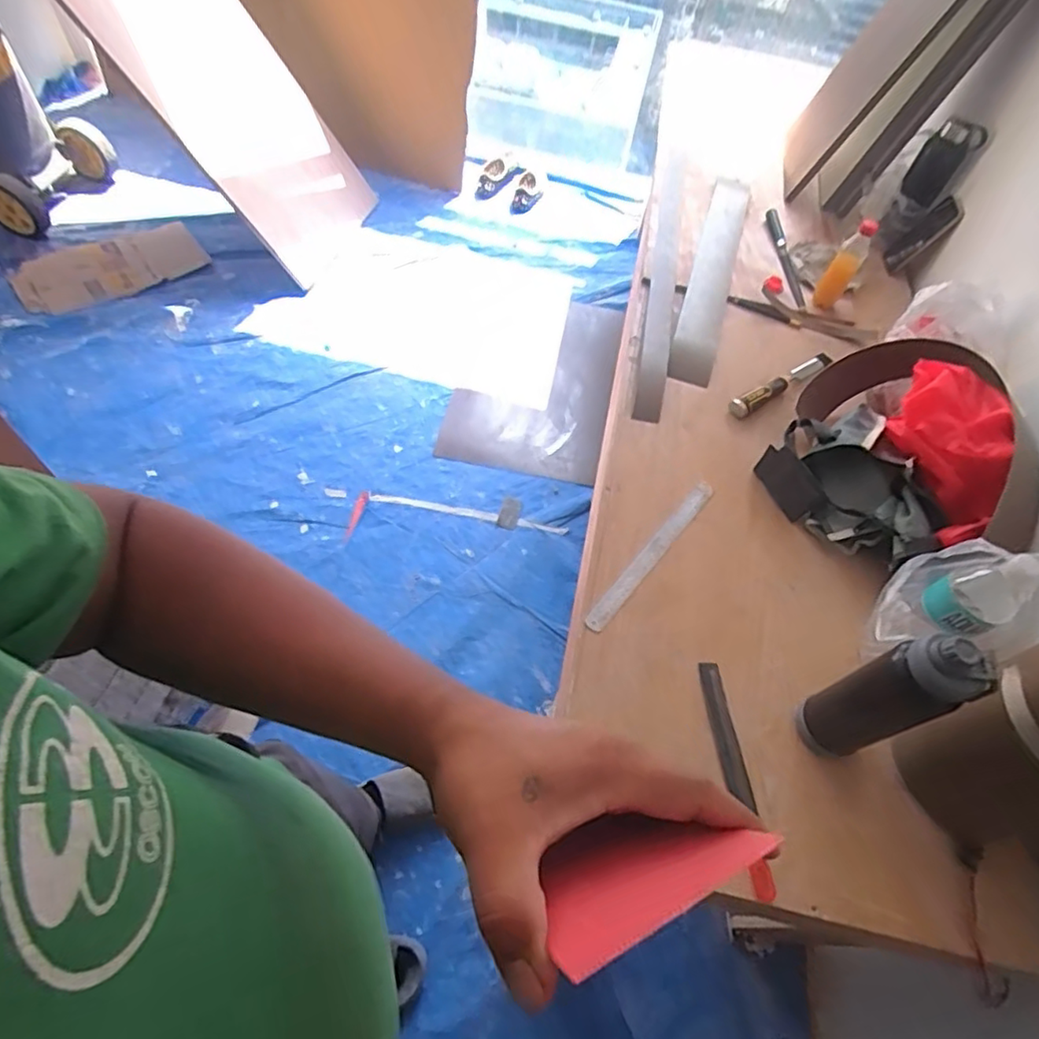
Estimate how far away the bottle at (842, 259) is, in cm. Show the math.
Opposite edges: (873, 220), (817, 309)
Physical span ≈ 21.3 cm
Span in the image = √((873 − 817)² + (309 − 220)²) = 105 px
Focal length ≈ 610 px
Depth = focal length × physical span / span in the image = 610 × 21.3 / 105 = 123.7 cm
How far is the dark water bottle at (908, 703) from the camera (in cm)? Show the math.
Opposite edges: (798, 734), (984, 654)
Physical span ≈ 23.0 cm
Span in the image = √((984 − 798)² + (734 − 654)²) = 202 px
Depth = focal length × physical span / span in the image = 610 × 23.0 / 202 = 69.5 cm
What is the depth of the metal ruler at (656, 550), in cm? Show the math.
Opposite edges: (707, 486), (588, 629)
Physical span ≈ 28.1 cm
Span in the image = √((707 − 588)² + (629 − 486)²) = 186 px
Depth = focal length × physical span / span in the image = 610 × 28.1 / 186 = 92.2 cm
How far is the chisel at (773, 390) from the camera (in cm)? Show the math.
Opposite edges: (729, 413), (831, 358)
Physical span ≈ 21.4 cm
Span in the image = √((831 − 729)² + (413 − 358)²) = 116 px
Depth = focal length × physical span / span in the image = 610 × 21.4 / 116 = 112.5 cm
